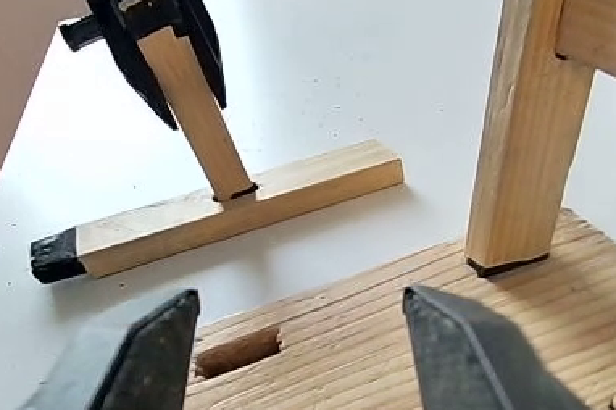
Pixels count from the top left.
For a two-finger grasp, how wide is the short crossbar? (in cm) Just the number.

2.5

